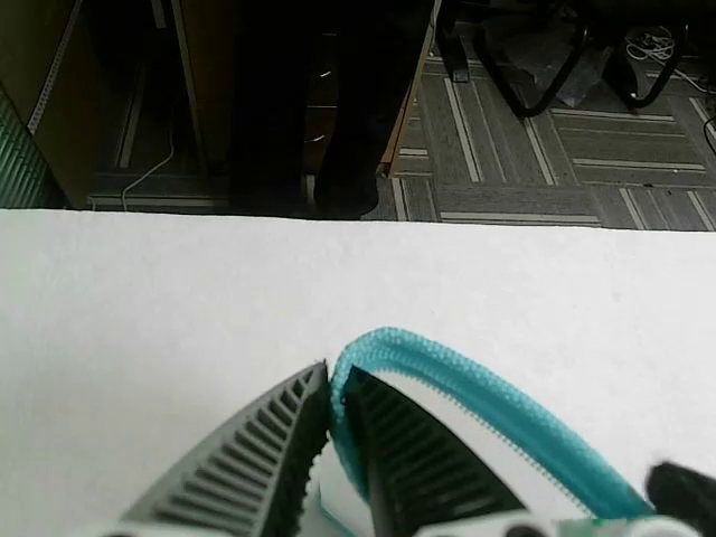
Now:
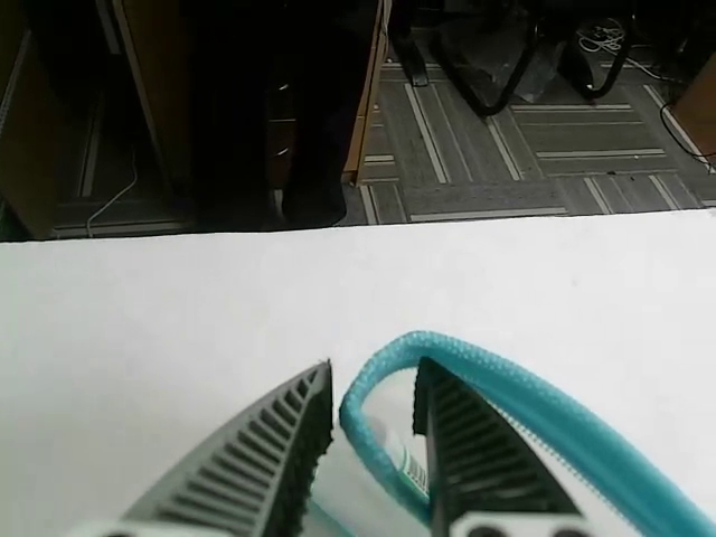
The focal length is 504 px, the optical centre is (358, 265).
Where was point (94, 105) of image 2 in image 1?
[136, 78]
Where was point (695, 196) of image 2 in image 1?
out of view
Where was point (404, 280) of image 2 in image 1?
[453, 280]
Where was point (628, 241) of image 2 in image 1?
[681, 259]
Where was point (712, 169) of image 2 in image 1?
out of view
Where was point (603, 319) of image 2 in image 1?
[651, 337]
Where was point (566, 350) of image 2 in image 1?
[612, 365]
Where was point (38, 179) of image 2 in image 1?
[78, 147]
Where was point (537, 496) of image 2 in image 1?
on the gripper
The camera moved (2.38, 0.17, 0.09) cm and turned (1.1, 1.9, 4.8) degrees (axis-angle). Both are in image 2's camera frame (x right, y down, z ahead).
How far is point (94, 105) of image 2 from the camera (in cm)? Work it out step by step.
Same point in image 1: (136, 78)
Lens distortion: small
With the camera's turn undone = (136, 78) rotated by (-1.1, -1.9, -4.8) degrees = (103, 106)
Parallax in x = 103 − 94 = 9 px, too small to triangulate
Depth by eye ≈ 148.1 cm
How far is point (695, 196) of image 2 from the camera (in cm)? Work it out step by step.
Same point in image 1: out of view, so can't triangulate
Depth by eye ≈ 164.5 cm
